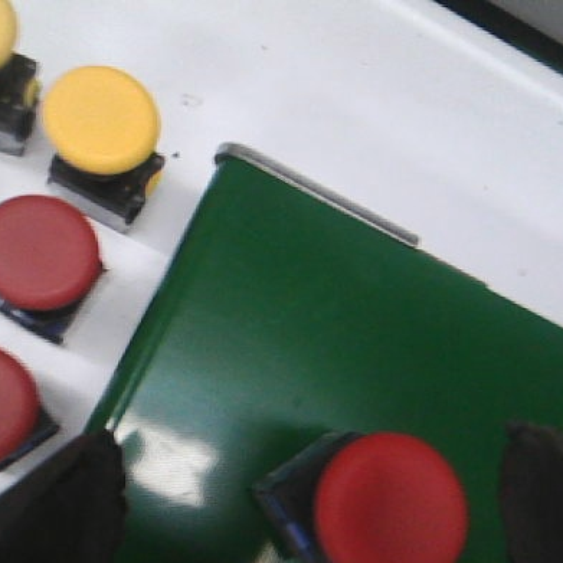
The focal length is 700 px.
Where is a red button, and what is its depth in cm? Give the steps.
Location: (390, 500)
Edge pixels: (323, 549), (458, 481)
Span in pixels = √((458 − 323)² + (549 − 481)²) = 151 px
Actual span ≈ 4.0 cm
Distance = focal length × actual span ÷ span in pixels = 700 × 4.0 ÷ 151 = 18.5 cm
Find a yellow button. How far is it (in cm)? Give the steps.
Location: (100, 115)
Edge pixels: (72, 71), (130, 167)
Span in pixels = √((130 − 72)² + (167 − 71)²) = 112 px
Actual span ≈ 3.6 cm
Distance = focal length × actual span ÷ span in pixels = 700 × 3.6 ÷ 112 = 22.5 cm
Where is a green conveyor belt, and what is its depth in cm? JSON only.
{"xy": [295, 324], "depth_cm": 25.4}
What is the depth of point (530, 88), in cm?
38.4
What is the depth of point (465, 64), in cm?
37.6
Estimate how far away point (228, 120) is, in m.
0.326
